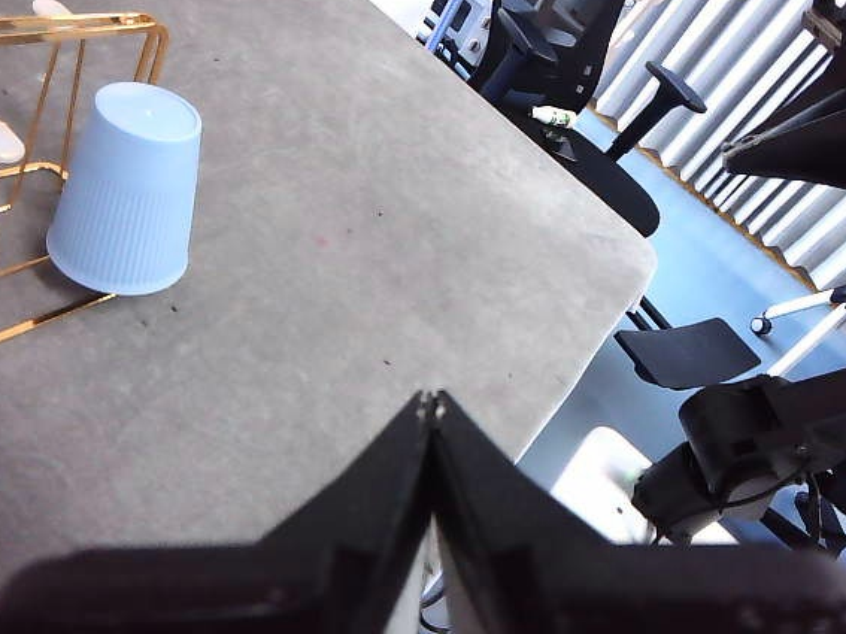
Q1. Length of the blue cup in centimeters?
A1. roughly 12.5 centimeters

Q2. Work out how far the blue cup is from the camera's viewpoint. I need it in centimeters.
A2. roughly 38.6 centimeters

